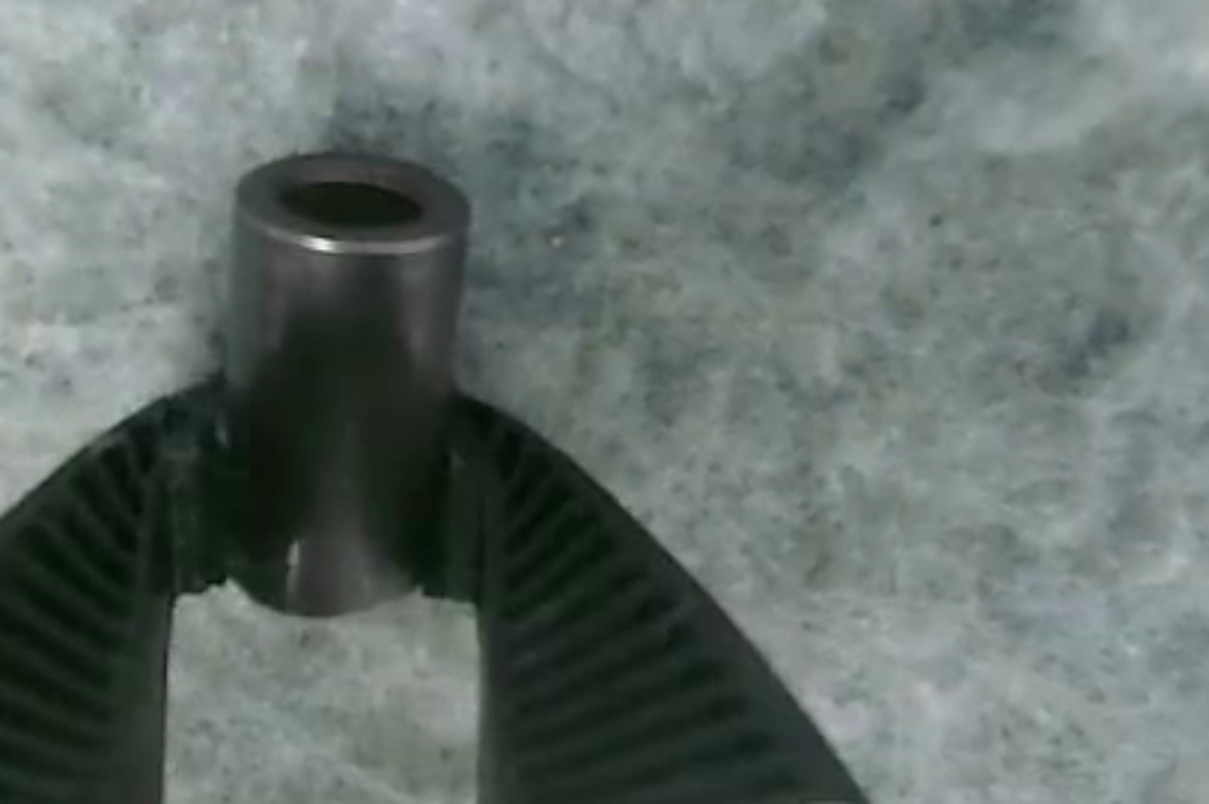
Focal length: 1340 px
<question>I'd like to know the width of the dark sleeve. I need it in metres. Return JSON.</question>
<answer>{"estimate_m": 0.018}</answer>
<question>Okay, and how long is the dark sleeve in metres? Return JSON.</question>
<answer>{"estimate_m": 0.039}</answer>
